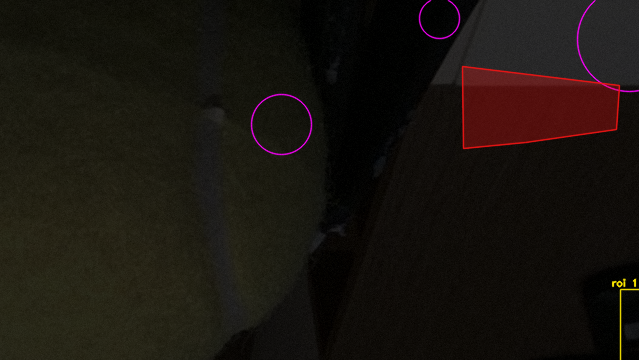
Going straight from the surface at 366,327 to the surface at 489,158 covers 210 mm.
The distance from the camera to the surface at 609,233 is 598 mm.
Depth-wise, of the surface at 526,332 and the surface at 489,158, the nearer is the surface at 489,158.
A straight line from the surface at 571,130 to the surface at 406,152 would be 98 mm long.
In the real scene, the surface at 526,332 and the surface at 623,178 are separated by 187 mm, point to point.
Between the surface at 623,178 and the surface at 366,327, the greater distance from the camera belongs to the surface at 366,327.
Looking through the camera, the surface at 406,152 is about 513 mm away.
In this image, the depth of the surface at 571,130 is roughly 518 mm.
